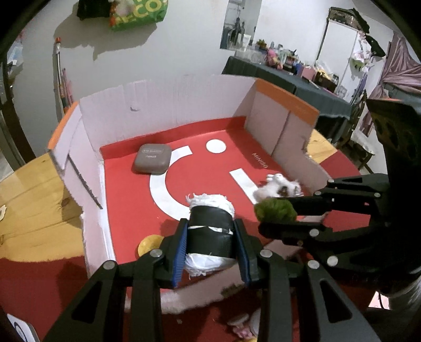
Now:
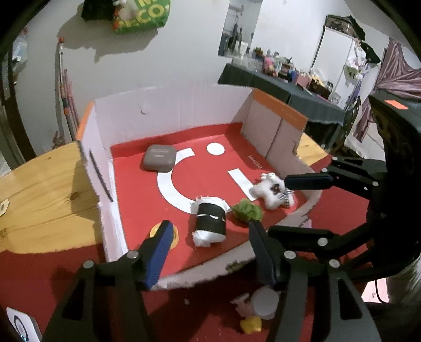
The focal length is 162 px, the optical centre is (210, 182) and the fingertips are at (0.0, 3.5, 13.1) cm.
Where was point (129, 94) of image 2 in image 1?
[116, 90]
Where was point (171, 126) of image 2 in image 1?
[166, 123]
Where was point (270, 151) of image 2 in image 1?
[277, 148]
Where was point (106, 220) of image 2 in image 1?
[89, 234]
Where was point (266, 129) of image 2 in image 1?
[272, 124]
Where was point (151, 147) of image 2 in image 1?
[143, 147]
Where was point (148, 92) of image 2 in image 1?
[138, 86]
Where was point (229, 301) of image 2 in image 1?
[226, 323]
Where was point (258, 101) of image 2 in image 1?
[263, 92]
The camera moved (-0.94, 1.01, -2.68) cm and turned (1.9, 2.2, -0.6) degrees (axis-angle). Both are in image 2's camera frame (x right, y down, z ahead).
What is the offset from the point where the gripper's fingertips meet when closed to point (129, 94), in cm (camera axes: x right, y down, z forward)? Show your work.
In image 1: (116, 90)
Lens distortion: too large to triangulate
Depth ≈ 17.2 cm
Right of the camera ≈ -10.9 cm
Down from the camera ≈ -11.7 cm
From the fingertips = (right, down, depth) − fingertips = (-10.9, -11.7, 17.2) − (0.0, 3.5, 13.1) = (-10.9, -15.2, 4.1) cm
Between the fingers? no
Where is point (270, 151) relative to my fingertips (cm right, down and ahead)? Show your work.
In image 1: (277, 148)
Lens distortion: small
Corrected for the turn = (277, 148) rotated by (-1.9, -2.2, 0.6) degrees = (270, 155)
Shift in y = 155 − 151 = 4 px, too small to triangulate
Depth ≈ 26.8 cm
Right of the camera ≈ 10.6 cm
Down from the camera ≈ -5.5 cm
From the fingertips = (right, down, depth) − fingertips = (10.6, -5.5, 26.8) − (0.0, 3.5, 13.1) = (10.6, -9.0, 13.7) cm
Between the fingers? no
